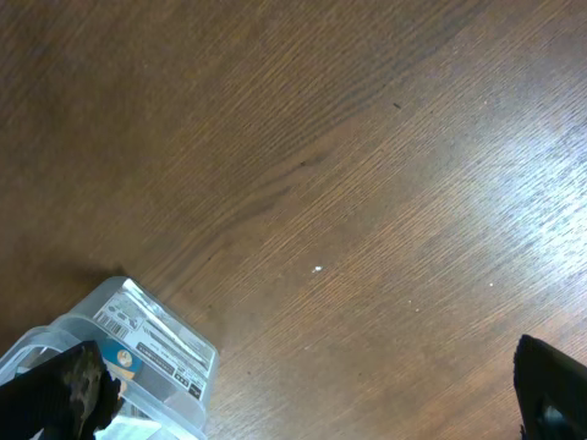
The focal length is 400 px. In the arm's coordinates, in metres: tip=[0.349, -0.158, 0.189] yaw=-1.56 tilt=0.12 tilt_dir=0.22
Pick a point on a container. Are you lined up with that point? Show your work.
Container: pixel (160, 358)
Where the gripper would land: (303, 183)
Gap right in the picture ≈ -0.096 m
Gap up in the picture ≈ -0.111 m
Picture right, in the arm's axes = (cos(yaw), sin(yaw)) = (cos(-1.56), sin(-1.56)) = (0.011, -1.000)
Picture up, in the arm's axes = (-sin(yaw), cos(yaw)) = (1.000, 0.011)
Move = gap right · picture right + gap up · picture up = -0.096 · (0.011, -1.000) + (-0.111) · (1.000, 0.011) = (-0.112, 0.095) m
Goal = tip + move = (0.349, -0.158) + (-0.112, 0.095) = (0.237, -0.063) m
Length of the move = √((-0.112)² + 0.095²) = 0.147 m
Lined up (within 0.02 m)? 0.147 ≥ 0.02, so no
